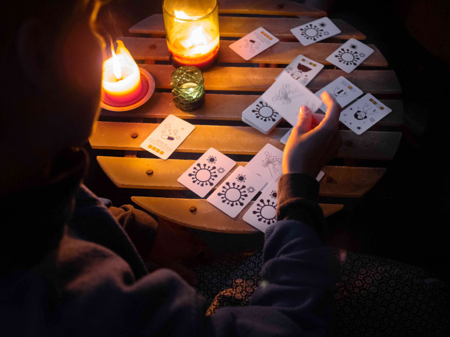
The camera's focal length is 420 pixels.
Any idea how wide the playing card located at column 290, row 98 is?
In reality, the playing card located at column 290, row 98 is 7.0 cm wide.
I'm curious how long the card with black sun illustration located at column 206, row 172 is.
In the real world, the longest dimension of the card with black sun illustration located at column 206, row 172 is about 8.8 cm.
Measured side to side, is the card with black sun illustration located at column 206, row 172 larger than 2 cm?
yes
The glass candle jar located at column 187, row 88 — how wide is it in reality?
To fit around the glass candle jar located at column 187, row 88, the fingers should spread 5.9 cm.
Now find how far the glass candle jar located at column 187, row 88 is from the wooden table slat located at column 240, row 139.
The direct distance between the wooden table slat located at column 240, row 139 and the glass candle jar located at column 187, row 88 works out to 13.1 cm.
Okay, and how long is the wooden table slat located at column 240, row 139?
Lengthwise, the wooden table slat located at column 240, row 139 comes in at around 54.5 cm.
